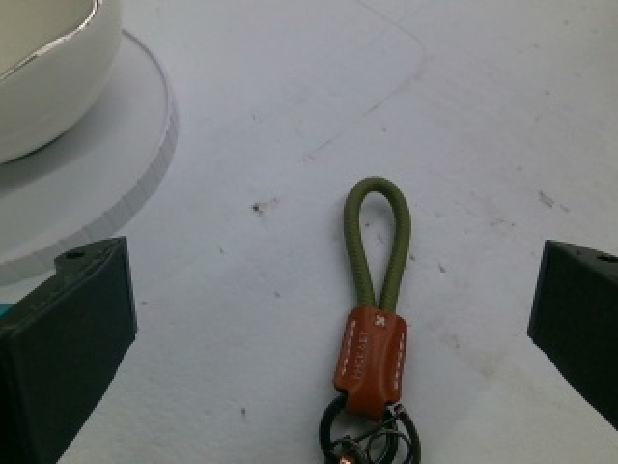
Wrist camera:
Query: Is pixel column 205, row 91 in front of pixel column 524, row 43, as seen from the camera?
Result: Yep
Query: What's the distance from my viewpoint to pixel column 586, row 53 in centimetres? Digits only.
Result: 28.3
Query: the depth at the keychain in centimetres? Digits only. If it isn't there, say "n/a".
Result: 16.2
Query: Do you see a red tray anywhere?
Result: Nope
